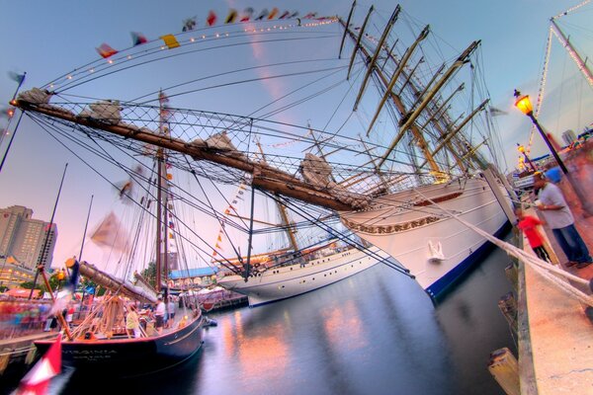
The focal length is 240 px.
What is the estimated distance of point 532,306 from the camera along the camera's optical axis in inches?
116

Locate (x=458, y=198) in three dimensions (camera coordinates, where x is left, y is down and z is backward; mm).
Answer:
(-7672, 70, -11383)

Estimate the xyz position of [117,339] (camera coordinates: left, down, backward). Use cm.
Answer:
(684, 541, -914)

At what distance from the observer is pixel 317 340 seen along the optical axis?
35.9 feet

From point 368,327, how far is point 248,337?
818 cm

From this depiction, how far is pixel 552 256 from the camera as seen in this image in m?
4.44

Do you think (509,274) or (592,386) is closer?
(592,386)

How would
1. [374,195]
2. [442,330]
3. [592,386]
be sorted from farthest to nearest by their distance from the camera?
[374,195]
[442,330]
[592,386]

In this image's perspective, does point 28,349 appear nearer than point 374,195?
No

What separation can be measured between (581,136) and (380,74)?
18826 millimetres

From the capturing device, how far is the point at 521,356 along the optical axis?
7.74ft

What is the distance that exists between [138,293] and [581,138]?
32413mm

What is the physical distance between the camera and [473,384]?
4.71m

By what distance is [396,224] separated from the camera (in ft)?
31.7

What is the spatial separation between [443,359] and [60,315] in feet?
36.9

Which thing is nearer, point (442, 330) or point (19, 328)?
point (442, 330)

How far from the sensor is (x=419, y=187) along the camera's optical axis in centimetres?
1034

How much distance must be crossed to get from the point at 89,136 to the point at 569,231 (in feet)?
30.5

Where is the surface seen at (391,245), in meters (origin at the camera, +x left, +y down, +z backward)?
(-3.78, 1.90, -9.50)

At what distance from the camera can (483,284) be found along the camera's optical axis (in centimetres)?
972

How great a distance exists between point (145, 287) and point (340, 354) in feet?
42.4

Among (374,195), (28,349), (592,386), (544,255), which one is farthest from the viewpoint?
(28,349)

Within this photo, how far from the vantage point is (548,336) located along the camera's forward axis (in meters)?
2.24
